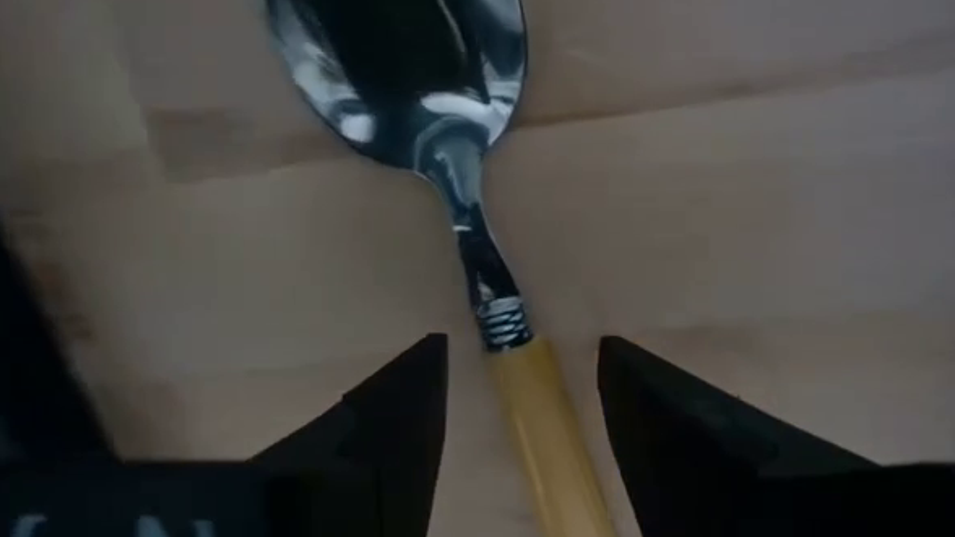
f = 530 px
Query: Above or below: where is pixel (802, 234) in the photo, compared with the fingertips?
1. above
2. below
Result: 1
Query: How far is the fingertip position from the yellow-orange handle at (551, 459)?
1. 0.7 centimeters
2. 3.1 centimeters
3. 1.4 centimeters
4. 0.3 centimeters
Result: 2
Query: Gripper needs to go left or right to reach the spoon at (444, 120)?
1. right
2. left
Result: 2
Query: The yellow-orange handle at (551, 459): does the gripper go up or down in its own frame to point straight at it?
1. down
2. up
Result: 1
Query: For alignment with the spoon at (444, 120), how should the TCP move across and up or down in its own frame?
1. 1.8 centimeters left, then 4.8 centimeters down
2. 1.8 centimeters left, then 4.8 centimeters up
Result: 2
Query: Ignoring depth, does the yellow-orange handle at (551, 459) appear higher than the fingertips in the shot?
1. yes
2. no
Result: 2
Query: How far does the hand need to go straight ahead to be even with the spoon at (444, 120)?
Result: 1.1 centimeters
